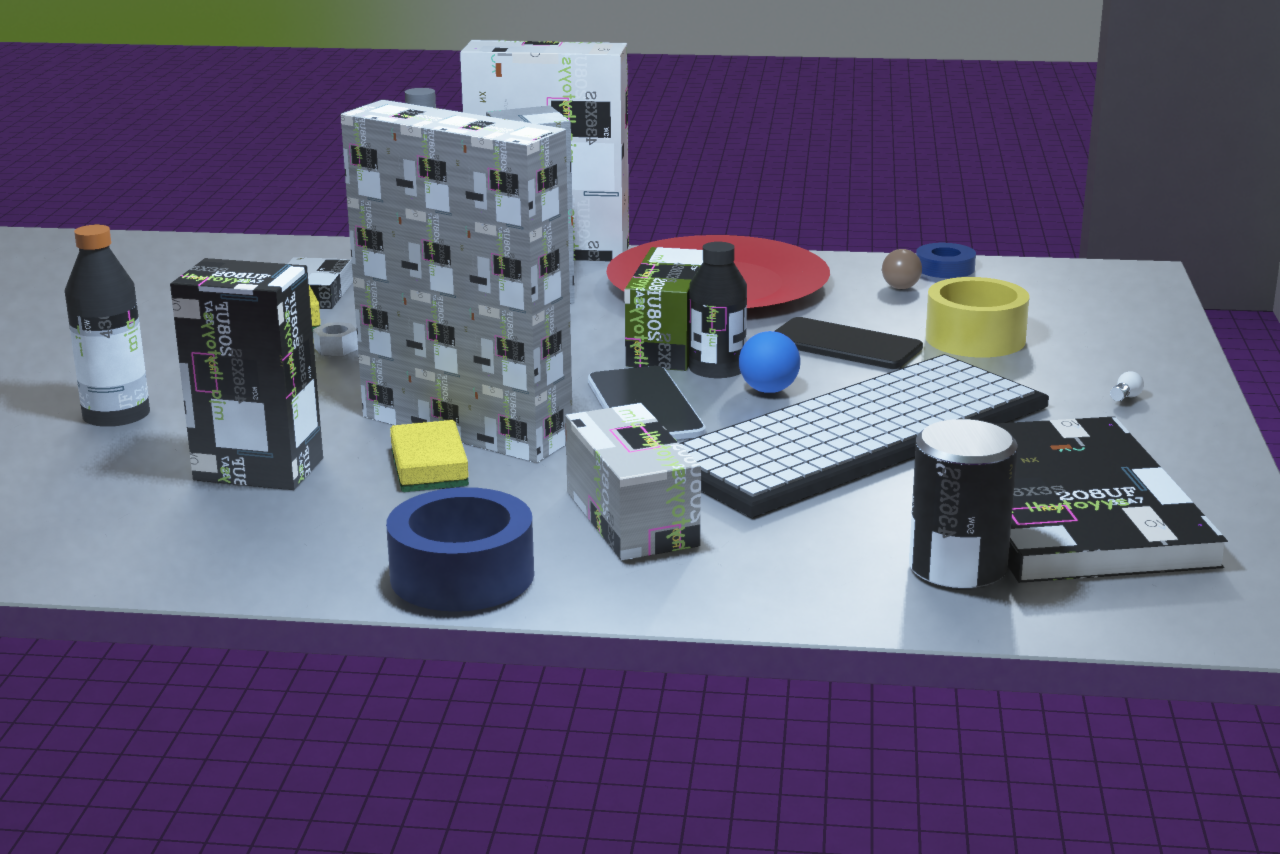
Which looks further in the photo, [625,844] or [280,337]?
[625,844]

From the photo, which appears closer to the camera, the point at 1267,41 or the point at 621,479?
the point at 621,479

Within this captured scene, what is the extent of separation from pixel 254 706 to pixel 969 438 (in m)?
1.47

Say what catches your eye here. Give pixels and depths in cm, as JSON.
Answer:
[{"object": "ball", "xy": [901, 269], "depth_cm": 195.7}, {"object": "bottle", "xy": [105, 333], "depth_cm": 163.3}]

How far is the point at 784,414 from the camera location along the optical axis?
1640mm

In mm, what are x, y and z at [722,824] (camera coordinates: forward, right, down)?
(2305, 102, 494)

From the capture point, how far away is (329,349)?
71.54 inches

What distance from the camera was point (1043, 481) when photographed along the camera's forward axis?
1.50 meters

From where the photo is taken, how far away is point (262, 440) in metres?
1.53

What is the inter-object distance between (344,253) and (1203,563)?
42.37 inches

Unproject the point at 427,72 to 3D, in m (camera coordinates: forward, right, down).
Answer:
(5.988, -0.686, -1.144)

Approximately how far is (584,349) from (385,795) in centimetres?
81.1

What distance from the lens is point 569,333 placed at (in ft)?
5.22

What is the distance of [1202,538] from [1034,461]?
171 millimetres

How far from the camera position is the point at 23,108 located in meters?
5.60

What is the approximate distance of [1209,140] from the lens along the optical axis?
3.80 metres

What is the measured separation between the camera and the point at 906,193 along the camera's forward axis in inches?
186.49

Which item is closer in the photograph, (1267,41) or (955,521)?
(955,521)
